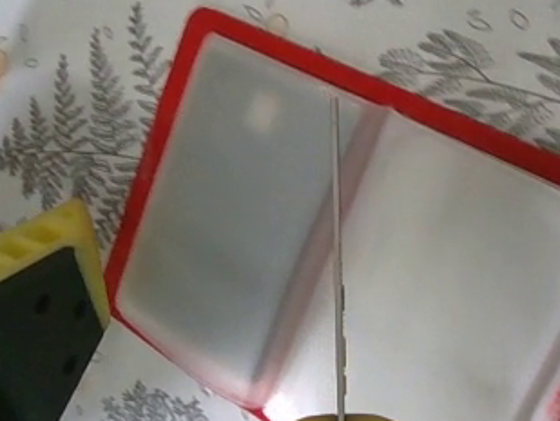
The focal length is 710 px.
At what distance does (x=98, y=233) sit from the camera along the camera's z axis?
0.827 feet

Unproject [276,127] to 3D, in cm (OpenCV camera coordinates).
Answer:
(-0.1, -2.5, 21.3)

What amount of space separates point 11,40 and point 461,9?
0.174 meters

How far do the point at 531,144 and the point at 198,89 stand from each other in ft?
0.346

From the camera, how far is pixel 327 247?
20.6 cm

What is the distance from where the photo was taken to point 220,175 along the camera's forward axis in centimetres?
22.4

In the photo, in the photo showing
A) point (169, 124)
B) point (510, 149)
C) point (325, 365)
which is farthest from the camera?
point (169, 124)

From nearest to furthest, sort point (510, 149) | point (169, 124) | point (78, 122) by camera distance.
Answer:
point (510, 149) < point (169, 124) < point (78, 122)

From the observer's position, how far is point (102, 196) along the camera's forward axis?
0.251 m

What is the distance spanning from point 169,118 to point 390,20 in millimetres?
80

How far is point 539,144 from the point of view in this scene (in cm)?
17.3

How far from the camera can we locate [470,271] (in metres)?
0.183

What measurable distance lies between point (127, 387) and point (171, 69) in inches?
4.26

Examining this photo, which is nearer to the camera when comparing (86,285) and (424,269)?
(424,269)

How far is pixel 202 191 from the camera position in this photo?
0.748ft

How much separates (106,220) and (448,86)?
5.06 inches

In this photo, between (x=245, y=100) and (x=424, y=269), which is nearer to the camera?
(x=424, y=269)

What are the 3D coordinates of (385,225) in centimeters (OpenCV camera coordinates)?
(2.9, 0.4, 19.5)

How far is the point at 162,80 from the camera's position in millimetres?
235

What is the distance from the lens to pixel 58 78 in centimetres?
26.0

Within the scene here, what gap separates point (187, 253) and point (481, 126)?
0.338 feet

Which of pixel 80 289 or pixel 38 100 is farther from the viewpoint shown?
pixel 38 100

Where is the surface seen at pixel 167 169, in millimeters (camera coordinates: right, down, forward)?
(-36, -14, 234)
